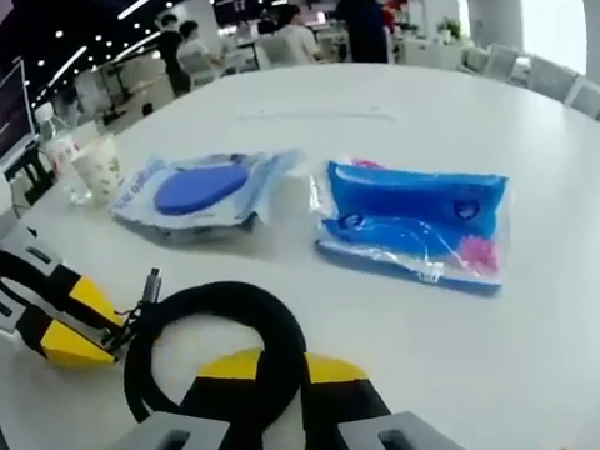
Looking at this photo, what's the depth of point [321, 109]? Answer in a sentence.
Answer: It's 41.2 centimeters away.
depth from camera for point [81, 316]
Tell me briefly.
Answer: Roughly 12.8 centimeters from the viewpoint.
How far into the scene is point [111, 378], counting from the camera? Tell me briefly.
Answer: Maybe 11.6 centimeters.
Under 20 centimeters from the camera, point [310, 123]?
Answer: no
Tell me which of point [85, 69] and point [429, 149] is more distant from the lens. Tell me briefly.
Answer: Looks like point [85, 69].
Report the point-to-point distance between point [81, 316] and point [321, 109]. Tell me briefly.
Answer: ~42.5 centimeters
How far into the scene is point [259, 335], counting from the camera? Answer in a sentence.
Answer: That's 13.8 centimeters.
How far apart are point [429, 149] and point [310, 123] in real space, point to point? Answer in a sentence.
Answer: The distance is about 17.5 centimeters.
